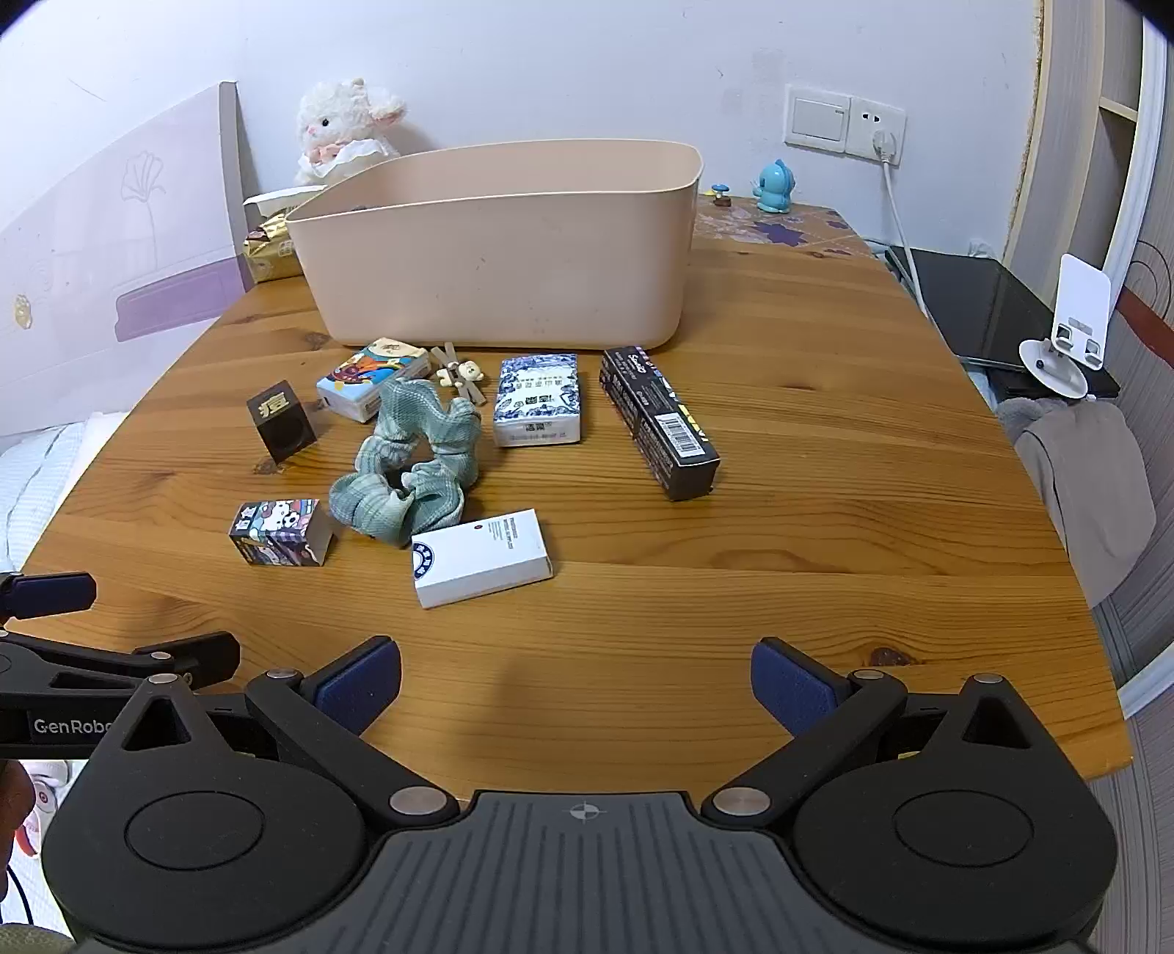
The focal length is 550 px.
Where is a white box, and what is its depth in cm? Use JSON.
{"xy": [478, 558], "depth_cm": 23.4}
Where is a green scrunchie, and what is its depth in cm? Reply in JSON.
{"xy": [430, 501], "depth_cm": 25.3}
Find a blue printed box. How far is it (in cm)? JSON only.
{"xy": [536, 409], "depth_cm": 28.9}
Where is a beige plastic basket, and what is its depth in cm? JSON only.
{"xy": [552, 243], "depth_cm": 29.1}
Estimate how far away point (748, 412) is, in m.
0.317
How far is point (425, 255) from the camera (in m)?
0.307
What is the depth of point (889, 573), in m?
0.234
